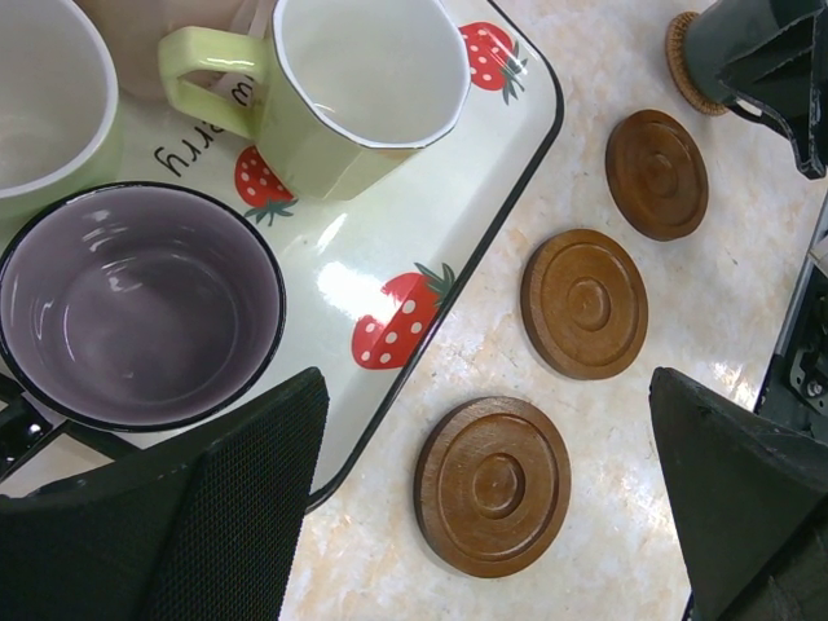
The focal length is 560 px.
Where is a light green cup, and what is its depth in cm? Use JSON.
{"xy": [359, 70], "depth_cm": 28.2}
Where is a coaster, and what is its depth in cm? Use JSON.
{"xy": [492, 479], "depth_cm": 35.0}
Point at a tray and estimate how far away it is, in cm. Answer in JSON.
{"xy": [392, 242], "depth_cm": 34.0}
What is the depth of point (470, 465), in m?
0.34
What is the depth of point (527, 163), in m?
0.40
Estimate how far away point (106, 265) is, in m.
0.25
